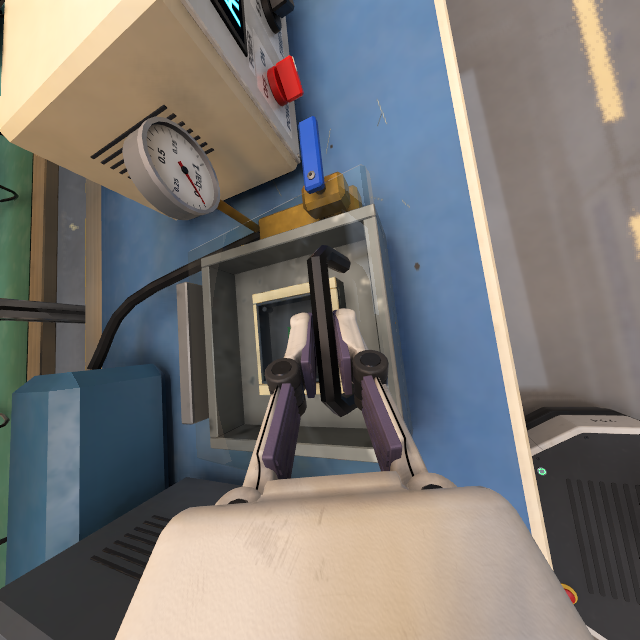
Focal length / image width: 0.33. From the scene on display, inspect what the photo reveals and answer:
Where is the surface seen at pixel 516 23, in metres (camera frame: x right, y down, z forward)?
(0.797, -1.203, 0.973)

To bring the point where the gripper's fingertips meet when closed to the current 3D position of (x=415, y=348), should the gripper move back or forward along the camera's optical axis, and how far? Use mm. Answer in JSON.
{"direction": "forward", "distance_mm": 125}

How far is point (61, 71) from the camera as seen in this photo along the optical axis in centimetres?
18.9

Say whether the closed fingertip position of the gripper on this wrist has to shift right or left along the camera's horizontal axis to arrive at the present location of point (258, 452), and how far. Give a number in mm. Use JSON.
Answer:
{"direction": "left", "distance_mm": 22}

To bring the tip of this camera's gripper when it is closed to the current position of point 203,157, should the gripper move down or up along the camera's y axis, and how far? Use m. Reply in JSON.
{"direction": "up", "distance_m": 0.160}

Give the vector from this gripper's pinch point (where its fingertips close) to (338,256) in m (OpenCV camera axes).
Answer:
(0.009, -0.052, 0.015)

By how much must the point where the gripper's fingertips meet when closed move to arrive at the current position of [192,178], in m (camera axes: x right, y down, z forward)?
(-0.113, -0.134, 0.070)

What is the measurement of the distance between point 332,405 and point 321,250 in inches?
3.41

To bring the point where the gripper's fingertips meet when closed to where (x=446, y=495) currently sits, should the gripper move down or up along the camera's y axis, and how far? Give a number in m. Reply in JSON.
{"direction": "down", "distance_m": 0.022}

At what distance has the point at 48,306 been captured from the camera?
21.04 inches

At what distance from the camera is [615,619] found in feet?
1.953

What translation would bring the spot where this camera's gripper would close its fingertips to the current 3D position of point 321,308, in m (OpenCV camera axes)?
(-0.002, -0.019, -0.006)

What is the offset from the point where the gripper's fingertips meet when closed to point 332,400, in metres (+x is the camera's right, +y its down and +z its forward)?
(0.003, 0.029, -0.011)

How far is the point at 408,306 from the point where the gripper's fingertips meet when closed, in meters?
0.163

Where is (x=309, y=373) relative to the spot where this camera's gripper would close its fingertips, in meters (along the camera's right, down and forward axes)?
(-0.008, 0.012, -0.027)

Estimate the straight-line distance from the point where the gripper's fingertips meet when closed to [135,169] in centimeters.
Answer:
18.6

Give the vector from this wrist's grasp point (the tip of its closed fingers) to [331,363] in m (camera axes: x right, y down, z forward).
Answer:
(0.003, 0.010, -0.009)

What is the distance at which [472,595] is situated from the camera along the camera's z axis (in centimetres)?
3.6
